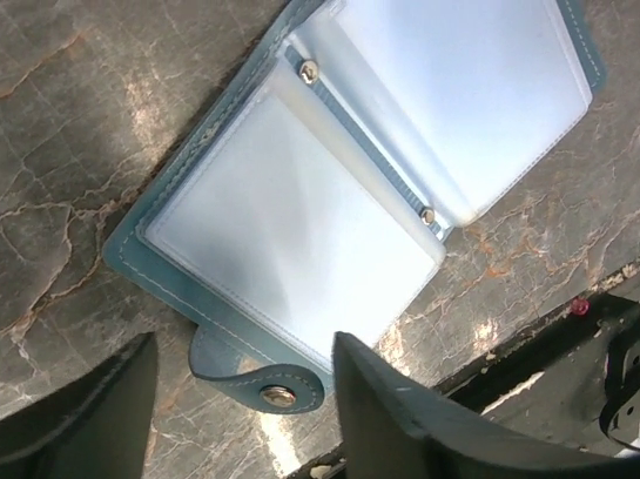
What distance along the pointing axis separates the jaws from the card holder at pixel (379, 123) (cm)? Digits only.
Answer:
5.5
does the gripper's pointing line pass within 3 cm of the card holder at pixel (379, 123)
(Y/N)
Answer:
N.
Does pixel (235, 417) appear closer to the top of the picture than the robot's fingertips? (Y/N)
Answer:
N.
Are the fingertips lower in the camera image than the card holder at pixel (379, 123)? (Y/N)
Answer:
Y.
